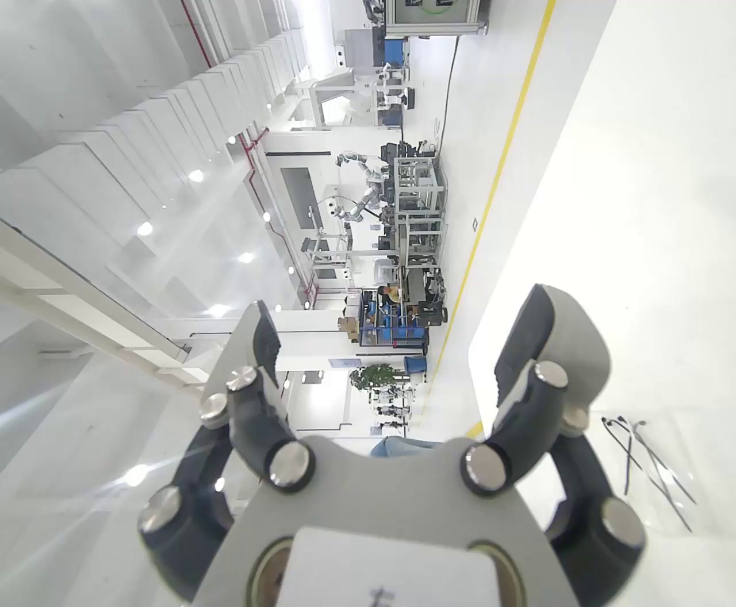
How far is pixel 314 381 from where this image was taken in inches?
276.00

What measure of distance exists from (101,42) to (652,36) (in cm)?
542.3

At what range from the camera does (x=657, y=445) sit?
0.796 feet

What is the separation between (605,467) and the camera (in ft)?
0.993

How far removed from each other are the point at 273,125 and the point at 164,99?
3.386 meters

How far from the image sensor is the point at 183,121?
3.623m

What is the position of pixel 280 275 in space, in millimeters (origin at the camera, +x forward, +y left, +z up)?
(7011, 2998, 247)

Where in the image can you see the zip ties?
(645, 459)

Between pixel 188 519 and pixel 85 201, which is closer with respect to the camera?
pixel 188 519

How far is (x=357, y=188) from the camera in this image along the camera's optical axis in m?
6.537

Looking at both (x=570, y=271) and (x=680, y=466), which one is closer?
(x=680, y=466)

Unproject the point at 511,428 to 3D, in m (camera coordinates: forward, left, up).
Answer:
(0.066, -0.031, -0.037)

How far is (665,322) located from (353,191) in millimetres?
6894

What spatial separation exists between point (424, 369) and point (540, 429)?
5952 mm

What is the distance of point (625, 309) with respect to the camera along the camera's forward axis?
27.6 cm

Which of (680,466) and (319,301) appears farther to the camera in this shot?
(319,301)

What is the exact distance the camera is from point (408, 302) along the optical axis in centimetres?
455.0

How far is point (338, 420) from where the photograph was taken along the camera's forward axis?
6790mm
